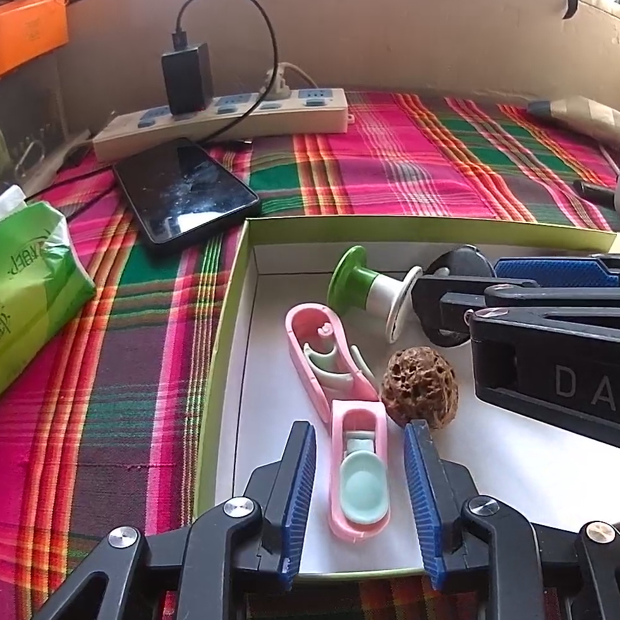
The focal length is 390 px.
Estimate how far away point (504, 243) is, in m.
0.18
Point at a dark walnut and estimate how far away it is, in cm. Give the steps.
Pixel: (420, 381)
Edges: (382, 388), (457, 388)
Apparent size = 457 - 382 = 75 px
True size ~ 2.6 cm
Distance = focal length * true size / apparent size = 390 * 2.6 / 75 = 13.5 cm
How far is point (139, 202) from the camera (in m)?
0.23
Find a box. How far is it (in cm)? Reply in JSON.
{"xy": [560, 478], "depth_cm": 13.3}
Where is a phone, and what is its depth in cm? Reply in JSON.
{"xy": [181, 195], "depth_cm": 23.2}
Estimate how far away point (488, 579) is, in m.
0.06
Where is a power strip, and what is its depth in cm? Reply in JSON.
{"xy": [308, 110], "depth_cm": 30.3}
